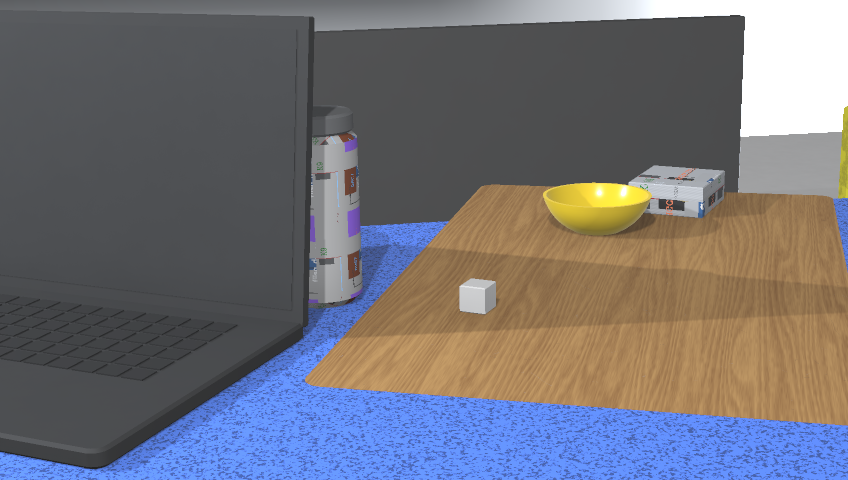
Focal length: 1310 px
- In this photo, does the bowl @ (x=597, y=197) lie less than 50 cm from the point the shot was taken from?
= no
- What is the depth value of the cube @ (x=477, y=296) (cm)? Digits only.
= 95.1
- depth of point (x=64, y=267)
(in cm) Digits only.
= 98.4
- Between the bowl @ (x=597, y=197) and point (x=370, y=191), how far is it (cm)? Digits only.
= 39.2
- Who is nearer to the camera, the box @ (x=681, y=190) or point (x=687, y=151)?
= box @ (x=681, y=190)
